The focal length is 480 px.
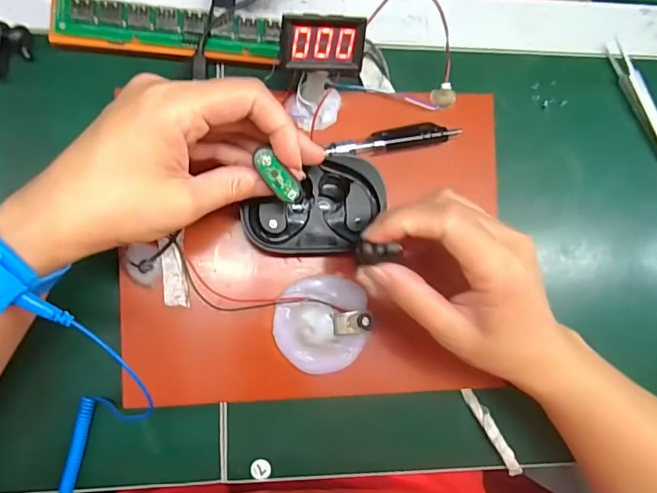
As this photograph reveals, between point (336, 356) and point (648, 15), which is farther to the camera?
point (648, 15)

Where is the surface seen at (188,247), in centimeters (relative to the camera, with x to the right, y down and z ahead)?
(-9.0, 0.1, 30.5)

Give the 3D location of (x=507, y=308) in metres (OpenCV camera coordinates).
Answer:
(0.088, 0.032, 0.243)

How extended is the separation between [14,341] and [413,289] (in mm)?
221

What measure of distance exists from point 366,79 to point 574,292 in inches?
8.37

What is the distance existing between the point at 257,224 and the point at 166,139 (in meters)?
0.087

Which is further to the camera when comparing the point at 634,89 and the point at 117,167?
the point at 634,89

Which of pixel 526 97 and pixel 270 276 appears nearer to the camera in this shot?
pixel 270 276

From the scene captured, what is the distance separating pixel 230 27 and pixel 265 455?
0.281 metres

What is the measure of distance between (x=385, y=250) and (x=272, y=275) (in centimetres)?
8.8

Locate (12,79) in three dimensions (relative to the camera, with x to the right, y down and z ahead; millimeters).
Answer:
(-204, -107, 309)

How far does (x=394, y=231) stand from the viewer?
24.2 cm

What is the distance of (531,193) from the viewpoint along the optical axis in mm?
369

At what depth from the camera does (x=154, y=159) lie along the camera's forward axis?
0.215 meters

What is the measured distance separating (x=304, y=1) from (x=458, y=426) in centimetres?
31.3

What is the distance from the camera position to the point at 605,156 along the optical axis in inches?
14.49

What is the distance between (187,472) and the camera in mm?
305

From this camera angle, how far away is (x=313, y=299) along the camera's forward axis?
303 mm

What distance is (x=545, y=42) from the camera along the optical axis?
37.5 cm

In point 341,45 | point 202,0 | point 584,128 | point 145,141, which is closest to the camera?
point 145,141

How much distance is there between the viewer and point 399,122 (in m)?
0.332

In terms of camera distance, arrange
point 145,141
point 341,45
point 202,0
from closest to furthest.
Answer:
point 145,141 < point 341,45 < point 202,0

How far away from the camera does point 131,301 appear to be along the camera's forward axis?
0.294 m
